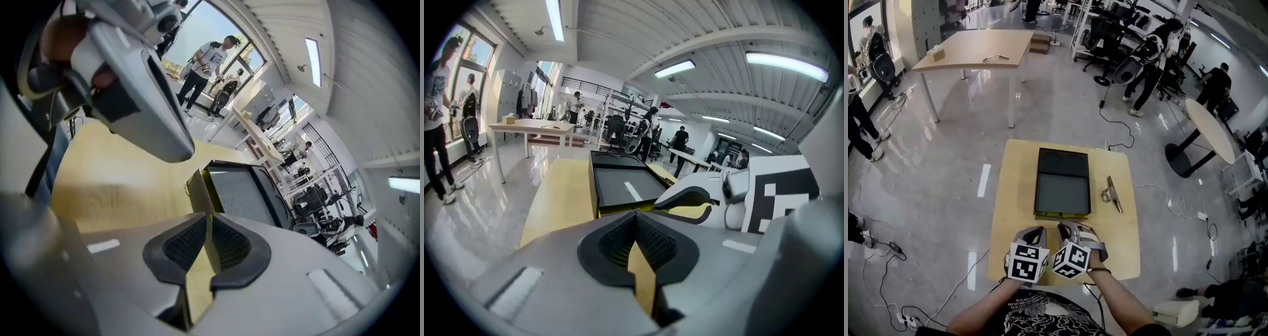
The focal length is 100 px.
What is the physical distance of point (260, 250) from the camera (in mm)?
45

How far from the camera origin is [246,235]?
0.063m

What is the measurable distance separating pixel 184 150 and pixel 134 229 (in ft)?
0.253

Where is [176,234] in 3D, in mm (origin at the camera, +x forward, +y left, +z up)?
(64, 25, -53)

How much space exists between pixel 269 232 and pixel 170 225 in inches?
3.19

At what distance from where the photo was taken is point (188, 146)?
0.266 ft

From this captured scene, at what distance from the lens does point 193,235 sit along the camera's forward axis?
8.5cm

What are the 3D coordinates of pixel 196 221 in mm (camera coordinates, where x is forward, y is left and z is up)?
(88, 14, -55)

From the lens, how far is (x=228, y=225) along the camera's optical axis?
0.081 meters

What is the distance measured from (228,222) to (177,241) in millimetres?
48

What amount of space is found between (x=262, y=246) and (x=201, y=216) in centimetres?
6.5

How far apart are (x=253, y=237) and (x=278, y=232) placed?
0.80 inches

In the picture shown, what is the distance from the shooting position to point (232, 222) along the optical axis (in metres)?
0.084

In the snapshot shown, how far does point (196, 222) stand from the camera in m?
0.087

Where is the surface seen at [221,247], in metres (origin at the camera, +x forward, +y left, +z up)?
(0.086, -0.012, -0.086)

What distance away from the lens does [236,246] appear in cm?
6.7

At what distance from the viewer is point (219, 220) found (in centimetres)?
9.2
